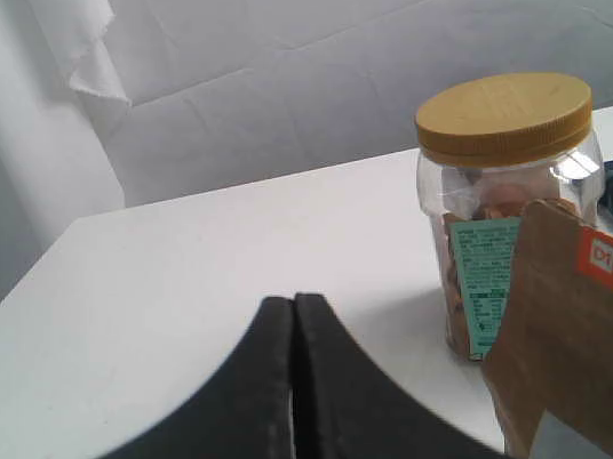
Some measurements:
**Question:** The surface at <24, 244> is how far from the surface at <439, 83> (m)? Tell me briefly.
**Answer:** distance from the surface at <439, 83> to the surface at <24, 244> is roughly 0.635m

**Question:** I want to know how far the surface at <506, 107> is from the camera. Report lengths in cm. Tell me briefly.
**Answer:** The distance from the camera to the surface at <506, 107> is 28.3cm.

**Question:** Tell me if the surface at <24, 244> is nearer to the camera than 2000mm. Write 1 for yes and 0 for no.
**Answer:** 1

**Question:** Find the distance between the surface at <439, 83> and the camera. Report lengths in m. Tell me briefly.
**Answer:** The z-distance from the camera to the surface at <439, 83> is 0.775m.

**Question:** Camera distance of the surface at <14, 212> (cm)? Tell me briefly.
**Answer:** The surface at <14, 212> sits 78.5cm from the camera.

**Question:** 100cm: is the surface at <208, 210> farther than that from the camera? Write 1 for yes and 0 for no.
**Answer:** 0

